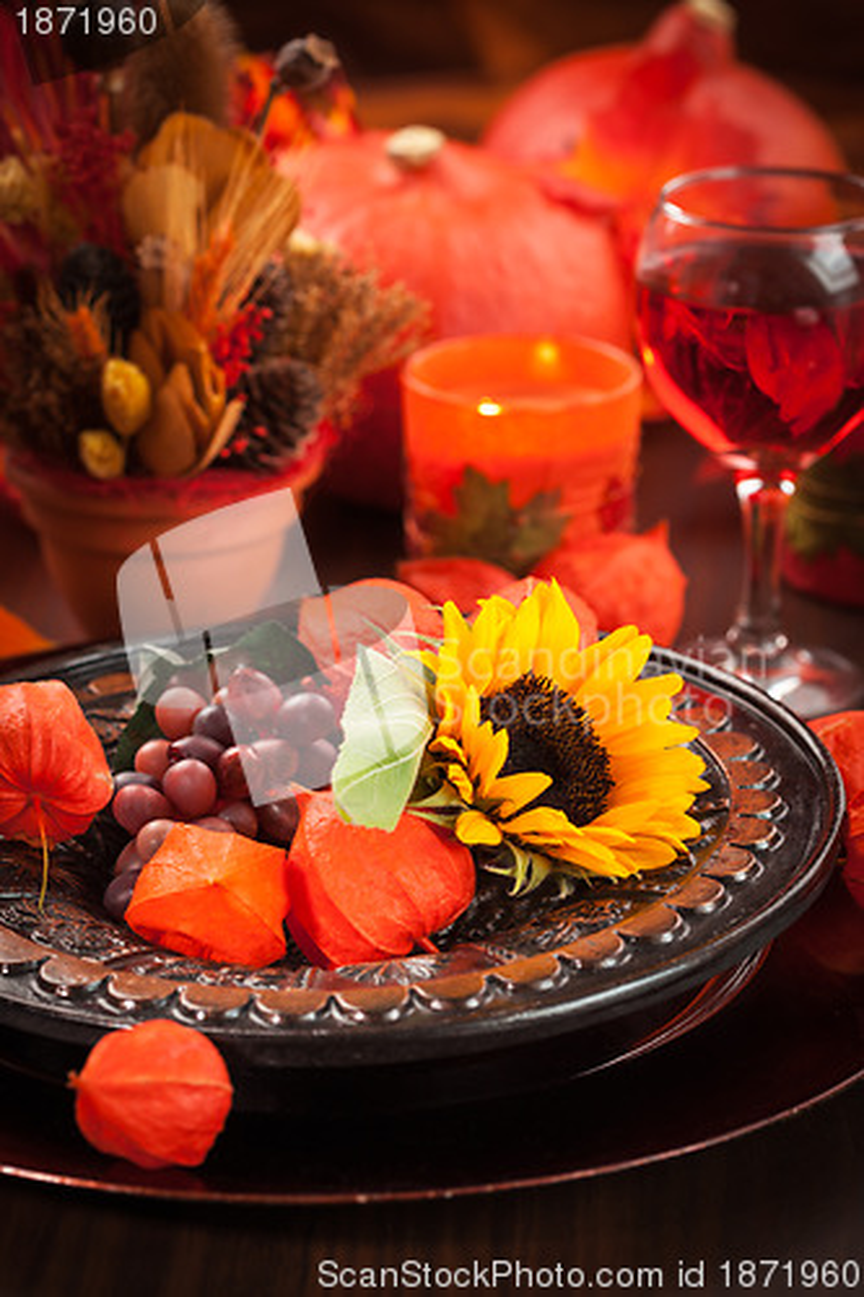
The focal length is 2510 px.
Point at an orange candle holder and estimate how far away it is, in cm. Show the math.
Position in the image: (517, 444)
Opposite edges: (408, 499), (639, 387)
Apparent size = √((639 − 408)² + (499 − 387)²) = 257 px
Actual size ≈ 9.3 cm
Depth = focal length × actual size ÷ apparent size = 2510 × 9.3 ÷ 257 = 90.8 cm
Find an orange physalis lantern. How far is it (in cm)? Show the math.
Position in the image: (372, 885)
Opposite edges: (289, 885), (473, 883)
Apparent size = √((473 − 289)² + (885 − 883)²) = 184 px
Actual size ≈ 4.8 cm
Depth = focal length × actual size ÷ apparent size = 2510 × 4.8 ÷ 184 = 65.5 cm
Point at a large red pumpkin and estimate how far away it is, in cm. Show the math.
Position in the image: (455, 258)
Opposite edges: (302, 151), (629, 343)
Apparent size = √((629 − 302)² + (343 − 151)²) = 379 px
Actual size ≈ 15.8 cm
Depth = focal length × actual size ÷ apparent size = 2510 × 15.8 ÷ 379 = 104.6 cm
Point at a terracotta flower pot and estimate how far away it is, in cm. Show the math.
Position in the image: (144, 517)
Opposite edges: (40, 538), (299, 504)
Apparent size = √((299 − 40)² + (538 − 504)²) = 261 px
Actual size ≈ 9.1 cm
Depth = focal length × actual size ÷ apparent size = 2510 × 9.1 ÷ 261 = 87.5 cm
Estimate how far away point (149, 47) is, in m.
0.84
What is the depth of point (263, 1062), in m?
0.60
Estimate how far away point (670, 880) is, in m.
0.66
